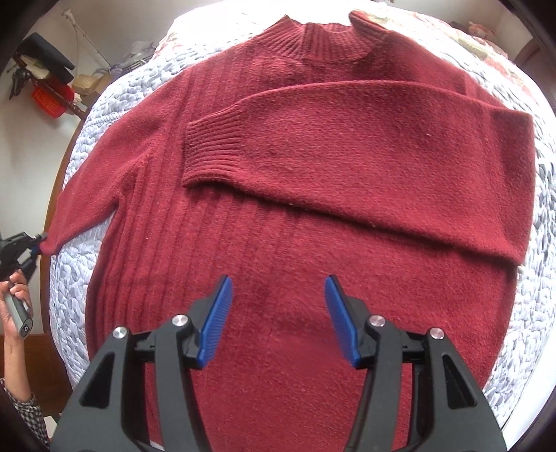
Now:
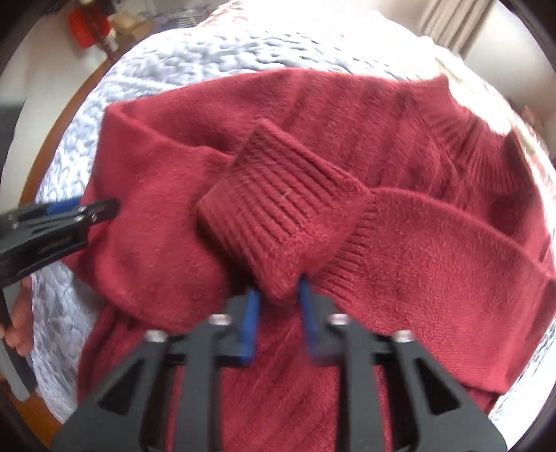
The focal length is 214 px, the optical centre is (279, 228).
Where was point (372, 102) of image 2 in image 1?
[232, 60]
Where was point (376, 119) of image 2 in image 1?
[236, 68]
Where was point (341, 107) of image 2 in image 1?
[214, 73]
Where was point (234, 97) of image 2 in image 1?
[158, 99]
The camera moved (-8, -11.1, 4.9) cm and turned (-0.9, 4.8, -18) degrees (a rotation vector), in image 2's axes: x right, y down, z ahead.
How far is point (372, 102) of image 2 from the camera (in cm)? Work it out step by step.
Match in image 1: (232, 60)
Lens distortion: too large to triangulate
Depth by eye ≈ 13.6 cm
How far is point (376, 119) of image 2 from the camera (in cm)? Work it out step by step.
Match in image 1: (236, 68)
Lens distortion: too large to triangulate
Depth by eye ≈ 13.6 cm
